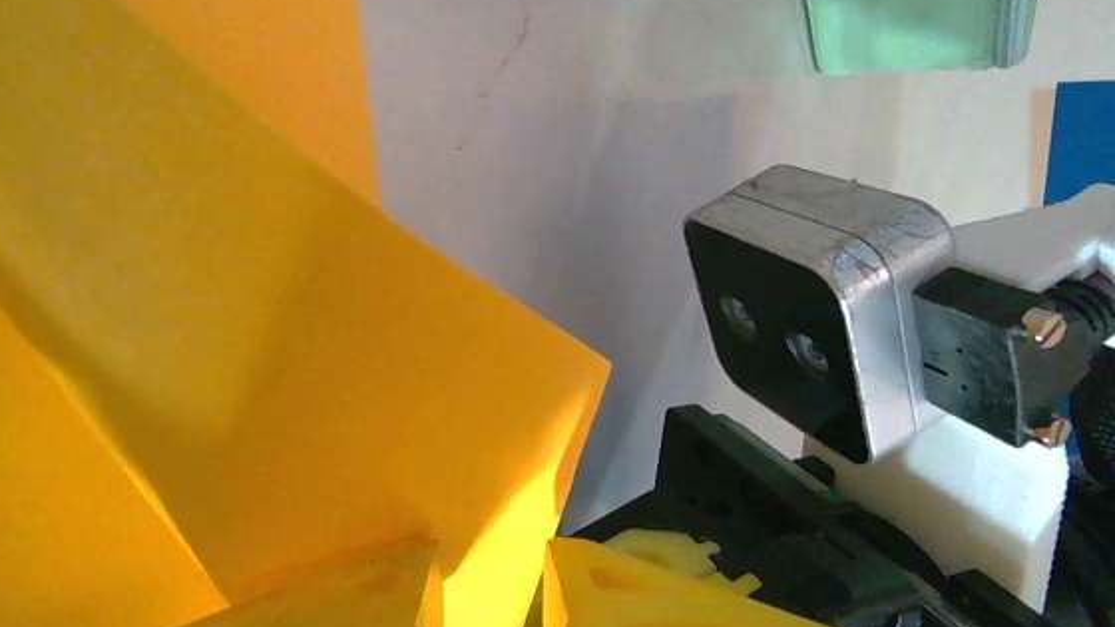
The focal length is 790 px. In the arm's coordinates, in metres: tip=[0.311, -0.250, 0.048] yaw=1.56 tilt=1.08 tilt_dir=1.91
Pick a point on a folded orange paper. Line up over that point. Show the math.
Folded orange paper: at (138, 329)
Spot straight below the gripper: (449, 567)
Gap right in the picture ≈ -0.028 m
Gap up in the picture ≈ 0.033 m
Picture right, in the arm's axes = (cos(yaw), sin(yaw)) = (cos(1.56), sin(1.56)) = (0.011, 1.000)
Picture up, in the arm's axes = (-sin(yaw), cos(yaw)) = (-1.000, 0.011)
Move = gap right · picture right + gap up · picture up = -0.028 · (0.011, 1.000) + 0.033 · (-1.000, 0.011) = (-0.033, -0.028) m
New position = tip + move = (0.311, -0.250) + (-0.033, -0.028) = (0.278, -0.278) m
Length of the move = √((-0.033)² + (-0.028)²) = 0.043 m
Lined up before the move (within 0.02 m)? 0.043 ≥ 0.02, so no
